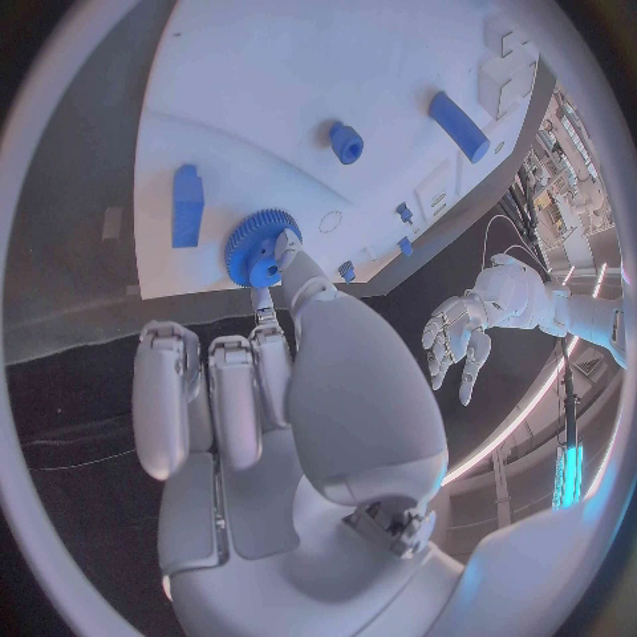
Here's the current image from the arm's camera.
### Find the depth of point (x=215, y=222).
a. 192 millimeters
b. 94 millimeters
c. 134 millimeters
b. 94 millimeters

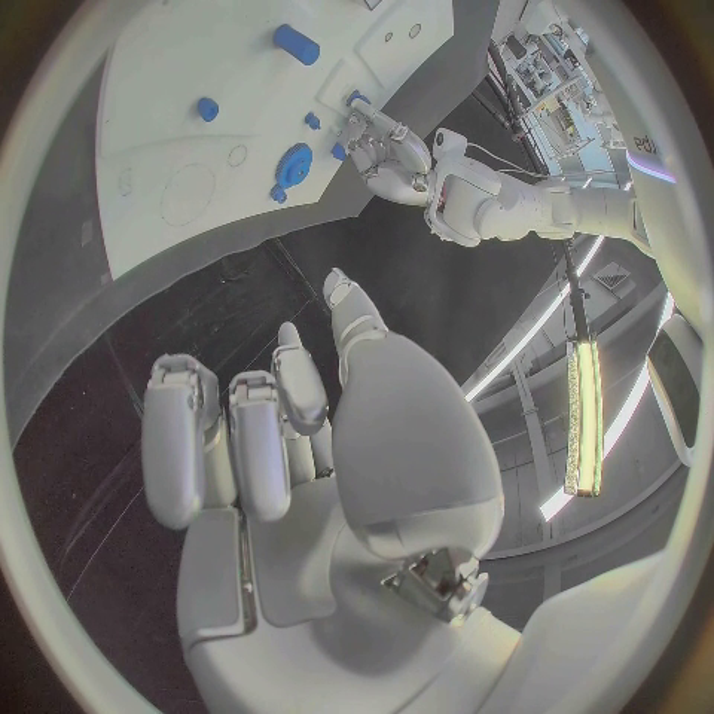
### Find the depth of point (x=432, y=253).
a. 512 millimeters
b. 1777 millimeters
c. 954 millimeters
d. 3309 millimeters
c. 954 millimeters

